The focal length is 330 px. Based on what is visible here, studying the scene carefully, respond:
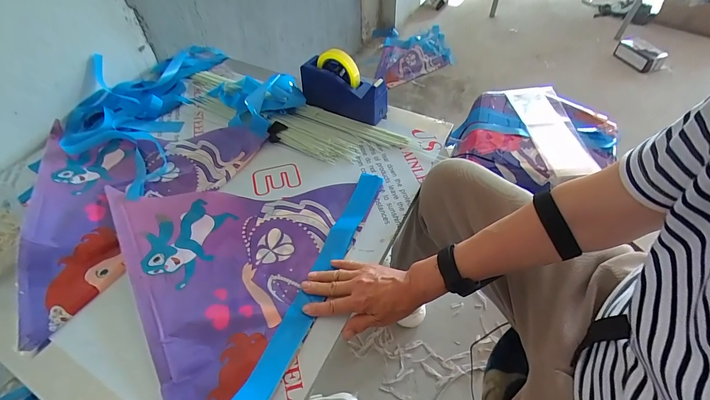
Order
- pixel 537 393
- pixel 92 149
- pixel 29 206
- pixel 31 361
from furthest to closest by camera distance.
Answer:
pixel 92 149 > pixel 29 206 > pixel 31 361 > pixel 537 393

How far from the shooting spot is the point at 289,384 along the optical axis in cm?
43.8

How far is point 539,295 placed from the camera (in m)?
0.426

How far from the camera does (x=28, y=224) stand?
0.548 metres

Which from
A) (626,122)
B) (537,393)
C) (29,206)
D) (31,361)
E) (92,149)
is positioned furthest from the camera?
(626,122)

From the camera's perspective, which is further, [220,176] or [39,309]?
[220,176]

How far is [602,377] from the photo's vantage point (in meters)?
0.312

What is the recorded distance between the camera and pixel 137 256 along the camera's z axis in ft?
1.779

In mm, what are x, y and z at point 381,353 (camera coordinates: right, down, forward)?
(70, 410, 889)

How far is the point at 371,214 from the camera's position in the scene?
0.610 meters

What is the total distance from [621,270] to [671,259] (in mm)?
174

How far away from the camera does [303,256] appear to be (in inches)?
22.18

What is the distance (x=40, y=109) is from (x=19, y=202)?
241 mm

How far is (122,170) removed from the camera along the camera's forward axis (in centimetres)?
69.0

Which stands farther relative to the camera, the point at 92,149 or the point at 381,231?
the point at 92,149

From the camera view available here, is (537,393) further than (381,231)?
No

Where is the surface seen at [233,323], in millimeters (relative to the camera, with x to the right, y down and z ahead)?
(-178, 182, 489)

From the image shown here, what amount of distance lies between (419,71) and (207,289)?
1.645 metres

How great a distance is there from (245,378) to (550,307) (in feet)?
1.331

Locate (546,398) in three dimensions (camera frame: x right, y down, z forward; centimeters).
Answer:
(20.4, 21.1, 35.3)

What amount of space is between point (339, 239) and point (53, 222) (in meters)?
0.479

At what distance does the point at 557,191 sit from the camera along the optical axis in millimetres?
359

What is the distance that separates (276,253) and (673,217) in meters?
0.493
